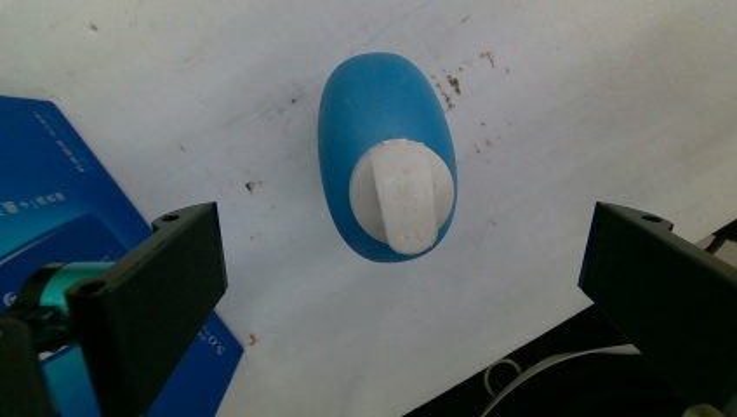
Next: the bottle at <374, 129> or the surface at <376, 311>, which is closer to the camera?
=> The bottle at <374, 129>
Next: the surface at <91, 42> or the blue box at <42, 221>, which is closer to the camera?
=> The blue box at <42, 221>
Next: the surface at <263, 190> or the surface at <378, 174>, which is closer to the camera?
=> The surface at <378, 174>
